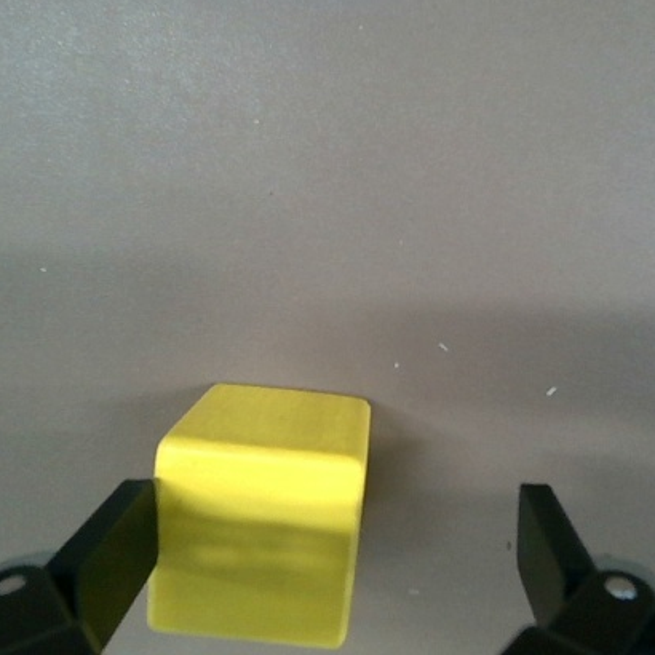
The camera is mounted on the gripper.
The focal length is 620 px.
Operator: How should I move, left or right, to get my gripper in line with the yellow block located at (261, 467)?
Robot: left
